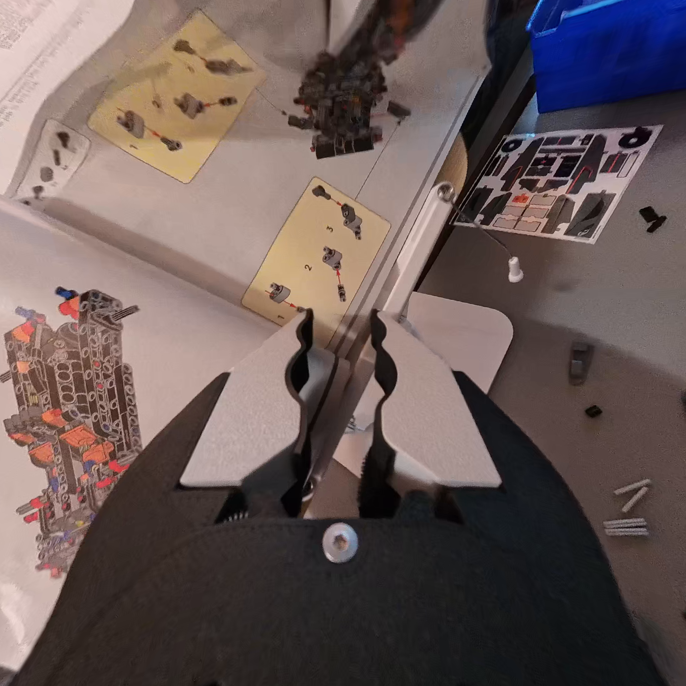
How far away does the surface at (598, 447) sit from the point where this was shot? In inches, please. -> 9.1 inches
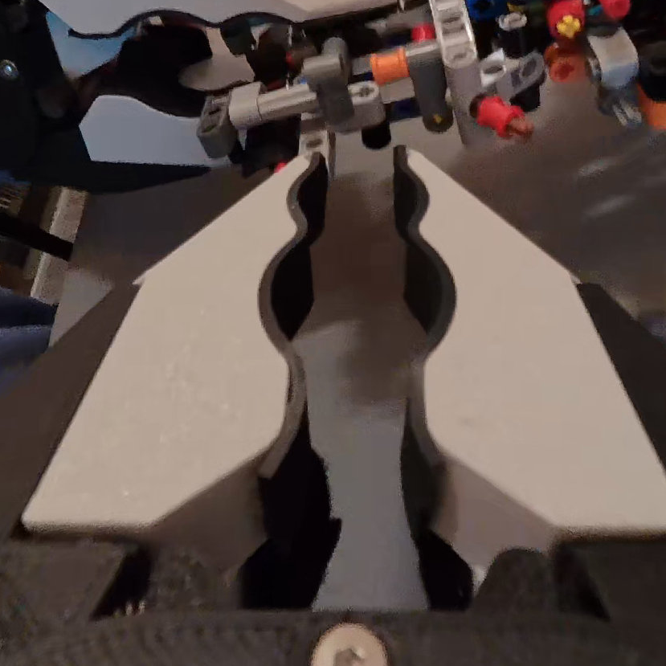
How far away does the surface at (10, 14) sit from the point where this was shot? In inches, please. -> 6.9 inches
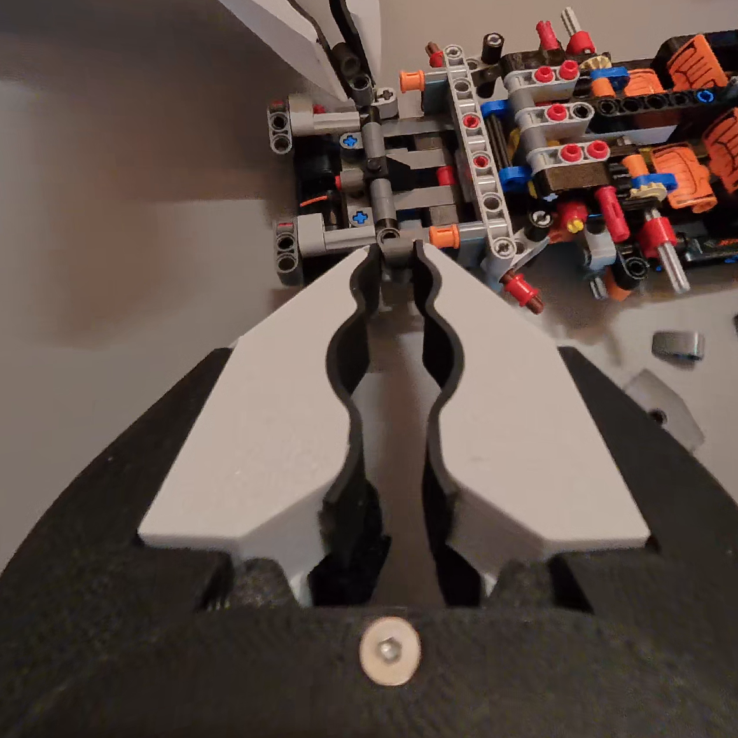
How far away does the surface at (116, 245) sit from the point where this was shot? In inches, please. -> 8.0 inches
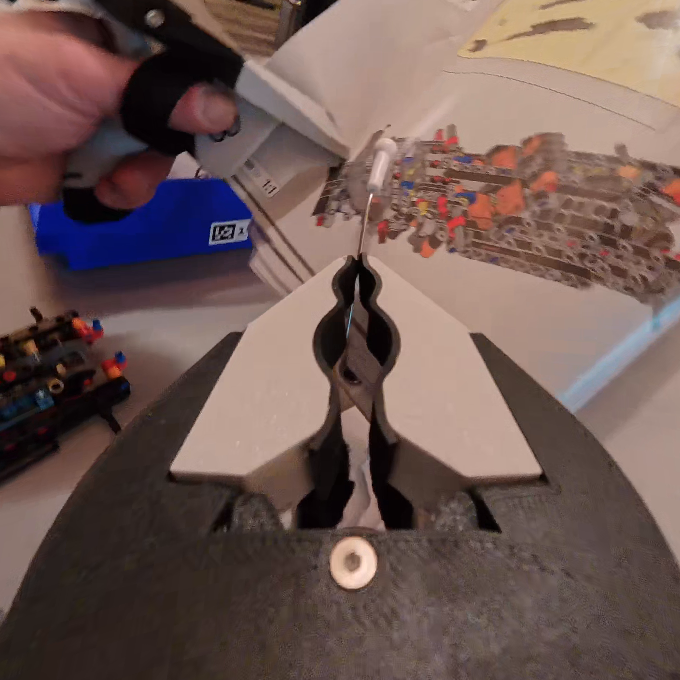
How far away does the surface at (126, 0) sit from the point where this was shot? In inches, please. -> 5.6 inches
